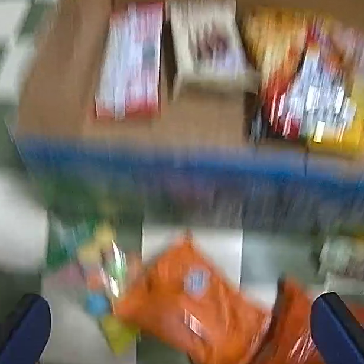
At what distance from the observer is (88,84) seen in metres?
0.299

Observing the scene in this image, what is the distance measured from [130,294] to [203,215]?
0.078m

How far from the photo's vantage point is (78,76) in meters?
0.272

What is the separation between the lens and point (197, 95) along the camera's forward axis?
1.045ft

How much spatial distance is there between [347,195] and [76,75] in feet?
0.698

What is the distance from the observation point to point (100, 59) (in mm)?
322

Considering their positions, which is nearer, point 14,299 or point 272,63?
point 14,299

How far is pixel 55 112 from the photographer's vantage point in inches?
9.06

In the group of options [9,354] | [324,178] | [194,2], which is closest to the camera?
[9,354]

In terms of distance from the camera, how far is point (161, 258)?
254 mm

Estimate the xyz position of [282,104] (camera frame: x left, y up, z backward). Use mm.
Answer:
(-85, 65, -294)

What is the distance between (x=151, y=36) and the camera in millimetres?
322

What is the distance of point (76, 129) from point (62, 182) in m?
0.088

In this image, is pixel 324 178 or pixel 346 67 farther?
pixel 346 67

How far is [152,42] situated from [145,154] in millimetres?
189

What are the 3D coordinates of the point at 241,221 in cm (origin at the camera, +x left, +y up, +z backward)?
(-4.0, -2.6, -24.3)

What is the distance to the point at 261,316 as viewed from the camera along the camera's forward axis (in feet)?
0.835

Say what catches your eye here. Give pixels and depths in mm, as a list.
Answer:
- orange packets [197,314]: 241 mm
